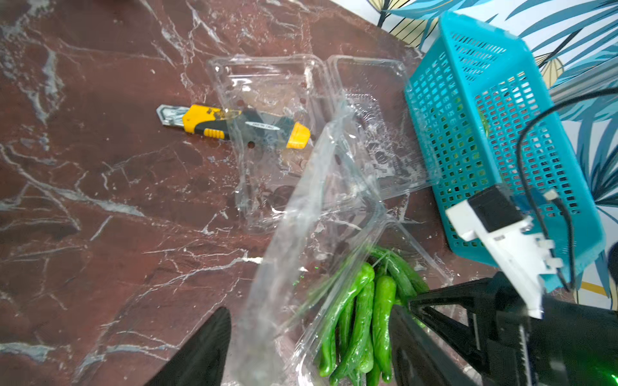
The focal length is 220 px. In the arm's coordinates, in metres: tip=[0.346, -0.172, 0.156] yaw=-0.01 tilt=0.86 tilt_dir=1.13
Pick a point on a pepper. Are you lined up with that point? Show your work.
Pepper: pixel (365, 276)
Where the gripper would land if lowered vertically: (247, 285)
Gap right in the picture ≈ 0.120 m
Gap up in the picture ≈ 0.006 m
Picture right, in the arm's axes = (cos(yaw), sin(yaw)) = (cos(-0.01), sin(-0.01)) = (1.000, -0.010)
Picture up, in the arm's axes = (-sin(yaw), cos(yaw)) = (0.010, 1.000)
Move = gap right · picture right + gap up · picture up = 0.120 · (1.000, -0.010) + 0.006 · (0.010, 1.000) = (0.120, 0.005) m
Target = tip + move = (0.346, -0.172) + (0.120, 0.005) = (0.466, -0.167) m
Distance to move = √(0.120² + 0.005²) = 0.120 m
Lined up (within 0.02 m)? 0.120 ≥ 0.02, so no
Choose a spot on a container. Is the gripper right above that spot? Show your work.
Container: pixel (370, 82)
Where the gripper would land if lowered vertically: (247, 285)
Gap right in the picture ≈ 0.176 m
Gap up in the picture ≈ 0.287 m
Picture right, in the arm's axes = (cos(yaw), sin(yaw)) = (cos(-0.01), sin(-0.01)) = (1.000, -0.010)
Picture up, in the arm's axes = (-sin(yaw), cos(yaw)) = (0.010, 1.000)
Move = gap right · picture right + gap up · picture up = 0.176 · (1.000, -0.010) + 0.287 · (0.010, 1.000) = (0.179, 0.285) m
Target = tip + move = (0.346, -0.172) + (0.179, 0.285) = (0.525, 0.113) m
Distance to move = √(0.179² + 0.285²) = 0.337 m
Lined up (within 0.02 m)? 0.337 ≥ 0.02, so no
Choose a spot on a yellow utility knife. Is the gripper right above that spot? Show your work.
Yellow utility knife: pixel (267, 129)
Where the gripper would land if lowered vertically: (247, 285)
Gap right in the picture ≈ 0.005 m
Gap up in the picture ≈ 0.154 m
Picture right, in the arm's axes = (cos(yaw), sin(yaw)) = (cos(-0.01), sin(-0.01)) = (1.000, -0.010)
Picture up, in the arm's axes = (-sin(yaw), cos(yaw)) = (0.010, 1.000)
Move = gap right · picture right + gap up · picture up = 0.005 · (1.000, -0.010) + 0.154 · (0.010, 1.000) = (0.007, 0.154) m
Target = tip + move = (0.346, -0.172) + (0.007, 0.154) = (0.353, -0.018) m
Distance to move = √(0.007² + 0.154²) = 0.154 m
Lined up (within 0.02 m)? 0.154 ≥ 0.02, so no
